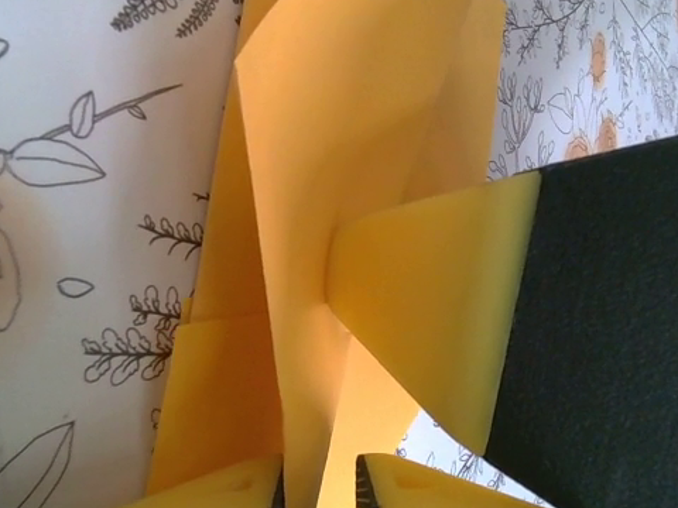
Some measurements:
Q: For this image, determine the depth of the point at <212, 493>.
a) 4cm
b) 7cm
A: b
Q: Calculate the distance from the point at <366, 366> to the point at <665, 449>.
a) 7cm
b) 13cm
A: a
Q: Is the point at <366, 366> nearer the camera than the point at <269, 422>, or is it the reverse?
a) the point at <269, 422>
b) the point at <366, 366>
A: a
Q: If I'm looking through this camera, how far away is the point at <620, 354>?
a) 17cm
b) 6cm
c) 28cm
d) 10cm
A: b
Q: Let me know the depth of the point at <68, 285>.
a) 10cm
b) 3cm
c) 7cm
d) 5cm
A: c
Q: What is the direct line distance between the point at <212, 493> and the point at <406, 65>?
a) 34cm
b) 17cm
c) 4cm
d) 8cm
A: d
